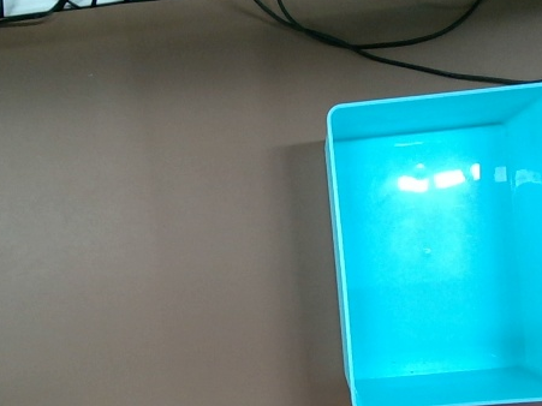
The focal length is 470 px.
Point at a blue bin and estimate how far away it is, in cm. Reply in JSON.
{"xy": [453, 199], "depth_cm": 56.7}
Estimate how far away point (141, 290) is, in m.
0.589
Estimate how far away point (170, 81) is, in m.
0.583
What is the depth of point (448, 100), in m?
0.473
